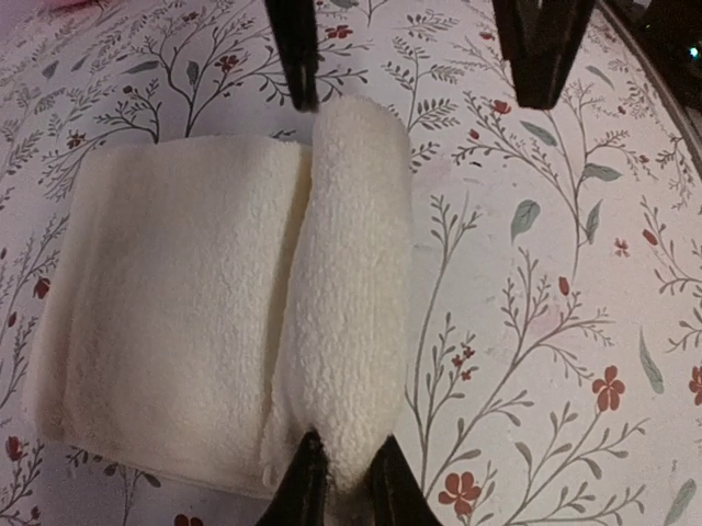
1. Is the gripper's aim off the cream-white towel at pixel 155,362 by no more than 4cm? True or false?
false
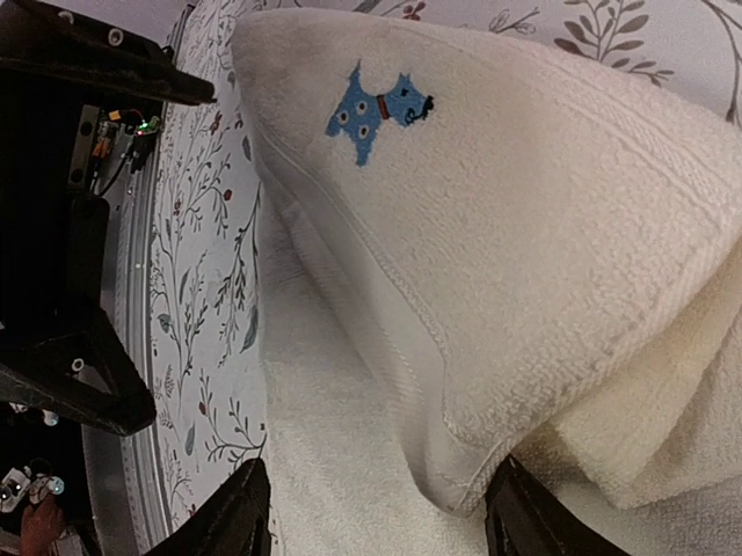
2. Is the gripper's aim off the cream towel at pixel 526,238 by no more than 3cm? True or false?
false
